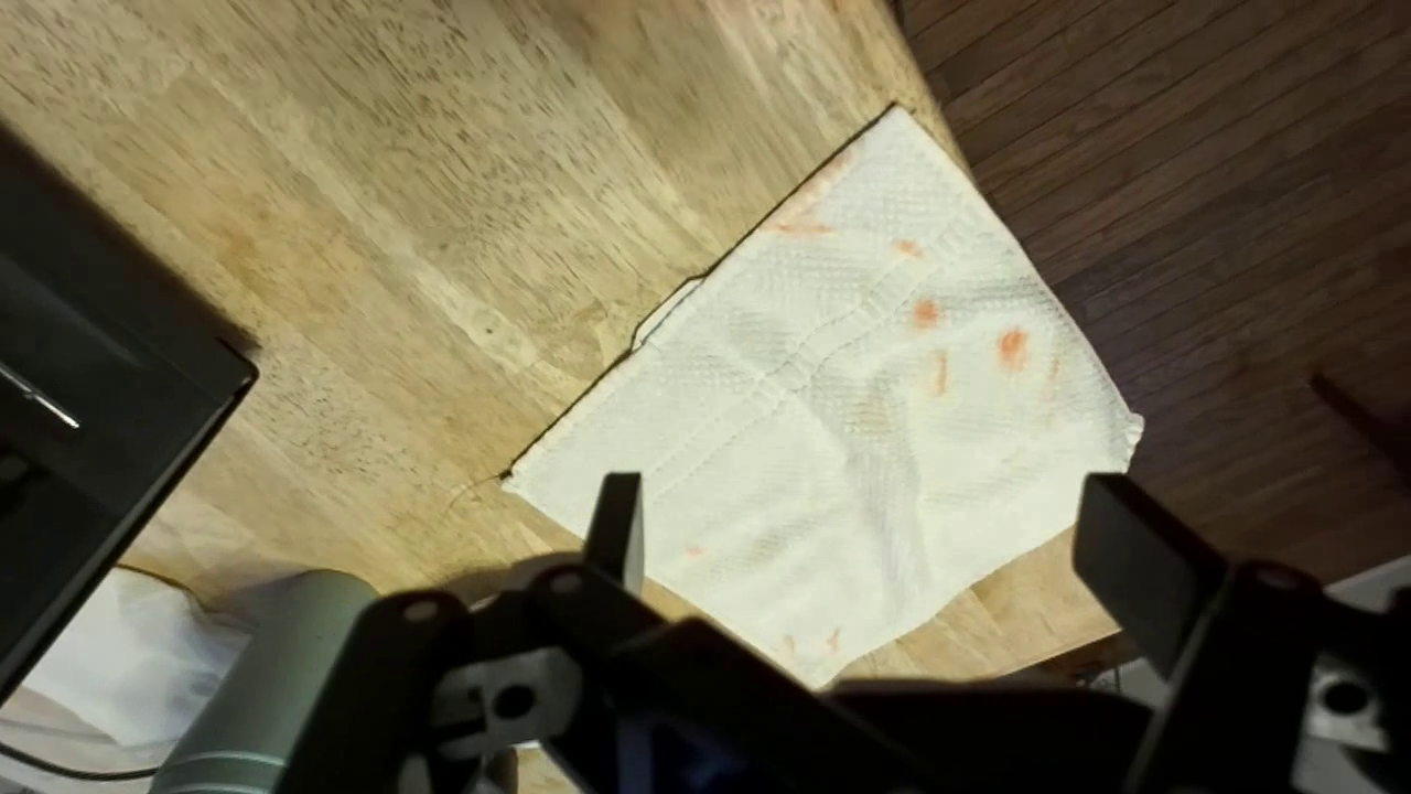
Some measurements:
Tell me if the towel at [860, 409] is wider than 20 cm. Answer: yes
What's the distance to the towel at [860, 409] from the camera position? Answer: 42.2 cm
